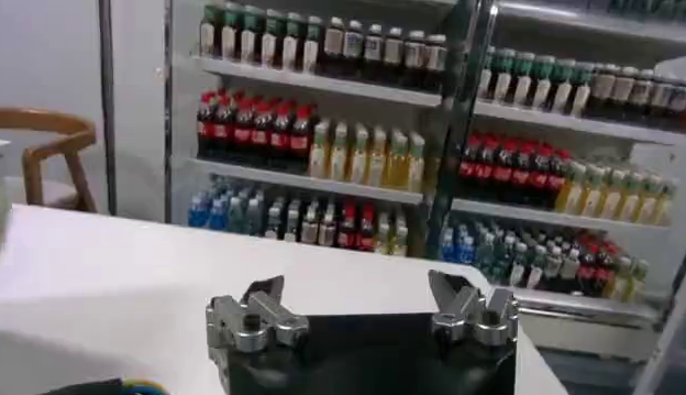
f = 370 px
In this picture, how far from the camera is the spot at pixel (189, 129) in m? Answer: Estimated at 1.9 m.
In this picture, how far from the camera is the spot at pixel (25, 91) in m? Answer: Estimated at 1.9 m.
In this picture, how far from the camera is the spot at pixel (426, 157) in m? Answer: Estimated at 1.4 m.
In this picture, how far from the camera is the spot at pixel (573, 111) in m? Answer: Estimated at 1.3 m.
